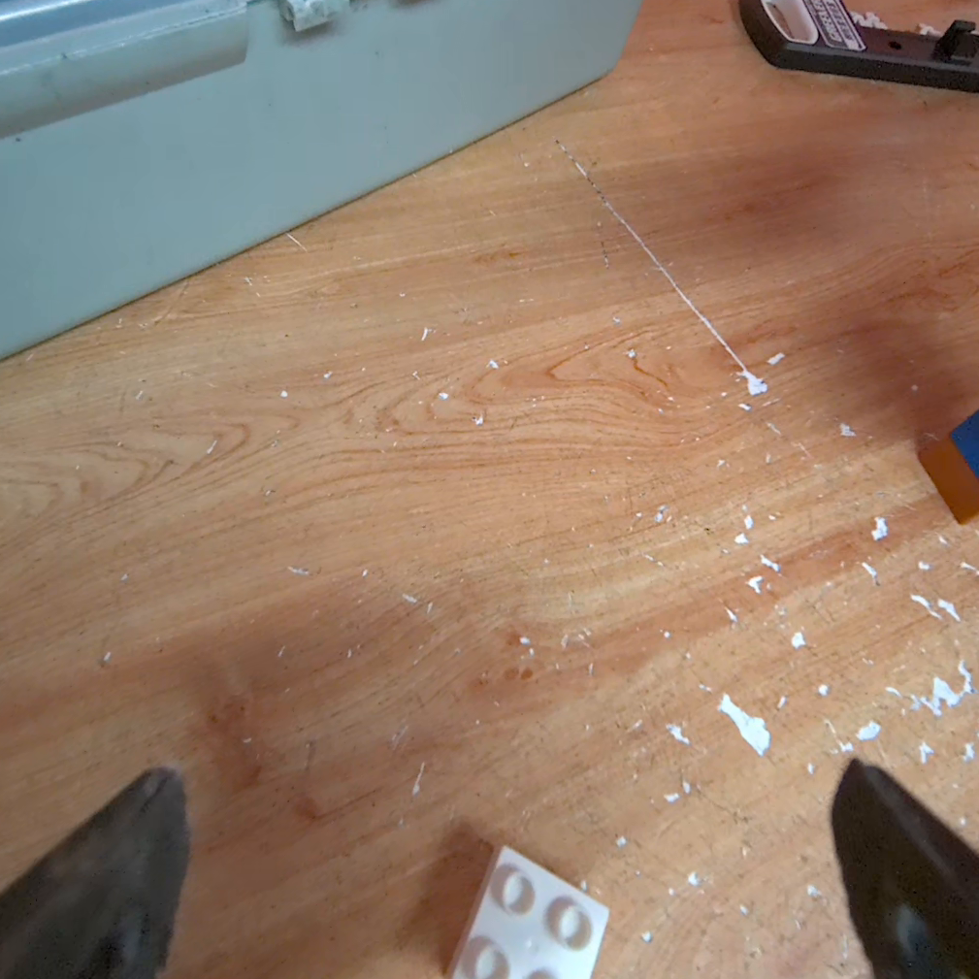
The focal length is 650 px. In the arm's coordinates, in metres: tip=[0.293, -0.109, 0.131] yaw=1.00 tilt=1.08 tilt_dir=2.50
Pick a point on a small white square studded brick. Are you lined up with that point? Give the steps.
Small white square studded brick: at (527, 954)
Going straight down, the gripper lands at: (450, 855)
Gap right in the picture ≈ 0.018 m
Gap up in the picture ≈ -0.021 m
Picture right, in the arm's axes = (cos(yaw), sin(yaw)) = (cos(1.00), sin(1.00)) = (0.540, 0.841)
Picture up, in the arm's axes = (-sin(yaw), cos(yaw)) = (-0.841, 0.540)
Move = gap right * picture right + gap up * picture up = 0.018 * (0.540, 0.841) + (-0.021) * (-0.841, 0.540) = (0.027, 0.004) m
Goal = tip + move = (0.293, -0.109) + (0.027, 0.004) = (0.320, -0.105) m
Length of the move = sqrt(0.027^2 + 0.004^2) = 0.027 m
Lined up (within 0.02 m)? 0.027 >= 0.02, so no
